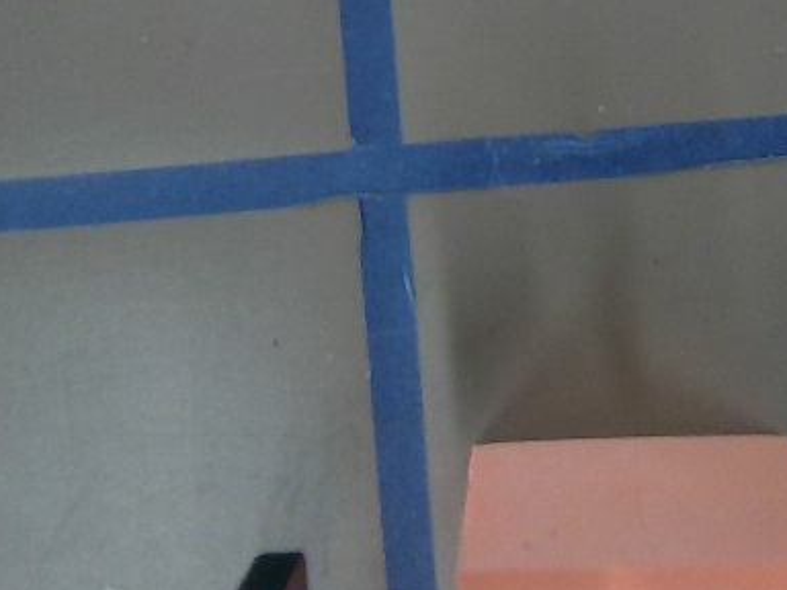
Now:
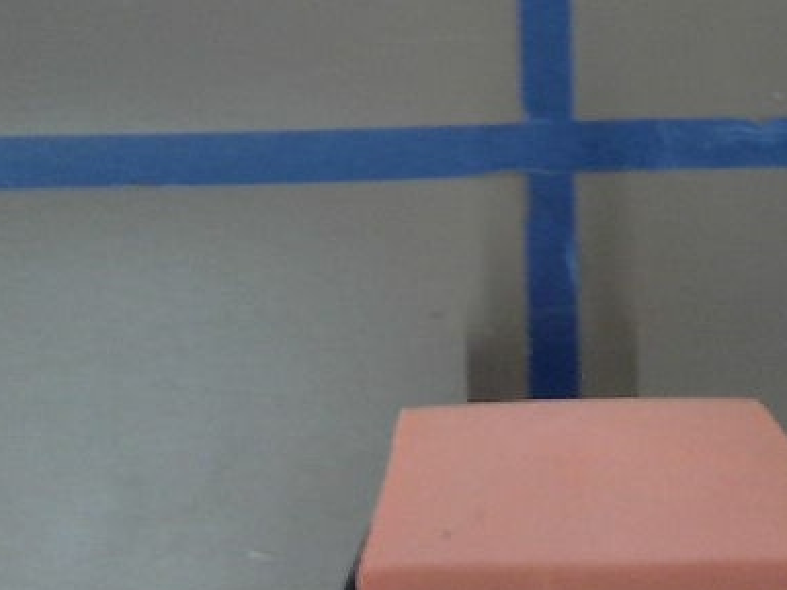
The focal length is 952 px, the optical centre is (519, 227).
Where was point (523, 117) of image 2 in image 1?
[352, 144]
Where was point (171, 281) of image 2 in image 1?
[17, 322]
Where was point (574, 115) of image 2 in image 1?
[403, 139]
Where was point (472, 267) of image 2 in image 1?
[311, 293]
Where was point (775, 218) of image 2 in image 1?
[608, 229]
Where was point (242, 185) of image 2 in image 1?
[82, 224]
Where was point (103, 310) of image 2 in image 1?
out of view
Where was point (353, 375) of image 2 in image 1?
[200, 407]
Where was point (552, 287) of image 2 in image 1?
[391, 309]
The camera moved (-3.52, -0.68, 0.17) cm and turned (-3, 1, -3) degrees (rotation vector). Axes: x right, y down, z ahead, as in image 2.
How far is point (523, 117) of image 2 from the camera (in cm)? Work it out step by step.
In image 1: (352, 144)
Lens distortion: small
With the camera's turn undone = (352, 144) rotated by (3, -1, 3) degrees = (340, 84)
Disparity in x = 340 - 523 = -183 px
Pixels from centre = 340 - 519 = -179 px
Depth = (focal length × move right - pixels from centre × move ahead) / disparity = (952 × (-3.52) - (-179) × 0.17) / (-183) = (-3351.04 - (-30.43)) / (-183) = -3320.61 / (-183) = 18.1 cm
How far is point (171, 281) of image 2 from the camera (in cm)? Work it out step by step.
In image 1: (17, 322)
Lens distortion: small
With the camera's turn undone = (17, 322) rotated by (3, -1, 3) degrees = (-6, 246)
Disparity in x = -6 - 171 = -177 px
Pixels from centre = -6 - 519 = -525 px
Depth = (focal length × move right - pixels from centre × move ahead) / disparity = (952 × (-3.52) - (-525) × 0.17) / (-177) = (-3351.04 - (-89.25)) / (-177) = -3261.79 / (-177) = 18.4 cm
